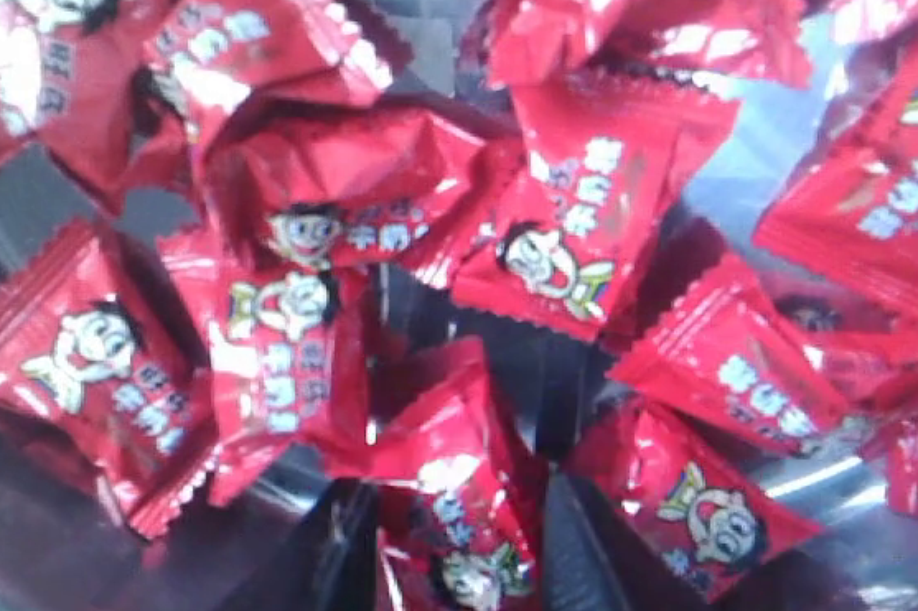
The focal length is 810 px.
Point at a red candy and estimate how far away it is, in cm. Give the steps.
Pixel: (697, 511)
Endpoints: (589, 430), (763, 563)
Span in the image = sqrt((763 - 589)^2 + (563 - 430)^2) = 219 px
True span ≈ 3.2 cm
Distance = focal length * true span / span in the image = 810 * 3.2 / 219 = 11.8 cm
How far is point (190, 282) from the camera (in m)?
0.118
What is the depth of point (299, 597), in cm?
8.2
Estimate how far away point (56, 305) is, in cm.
12.1
